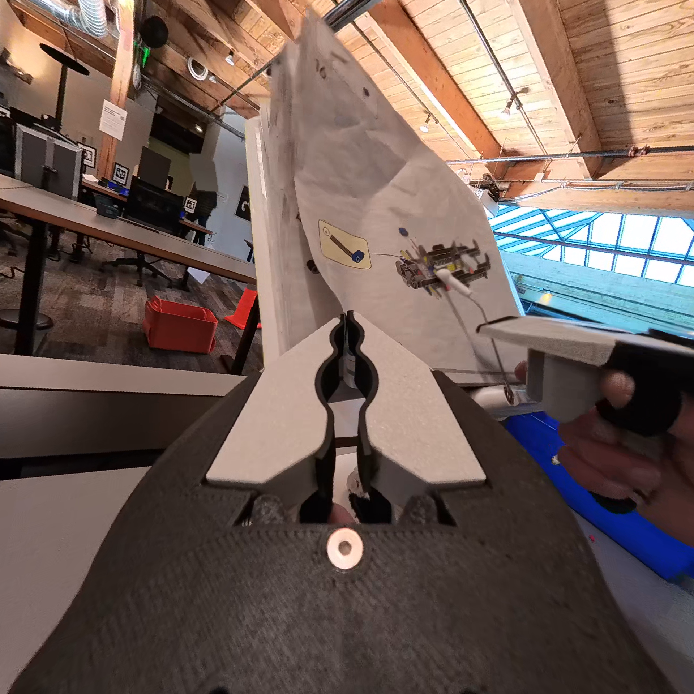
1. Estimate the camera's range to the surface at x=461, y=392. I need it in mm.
87
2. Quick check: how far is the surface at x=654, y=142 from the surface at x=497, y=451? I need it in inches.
196.7
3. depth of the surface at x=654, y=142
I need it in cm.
312.7
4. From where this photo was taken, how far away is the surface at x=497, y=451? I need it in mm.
70
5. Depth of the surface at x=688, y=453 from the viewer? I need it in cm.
16.5
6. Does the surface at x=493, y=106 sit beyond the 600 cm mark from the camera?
no
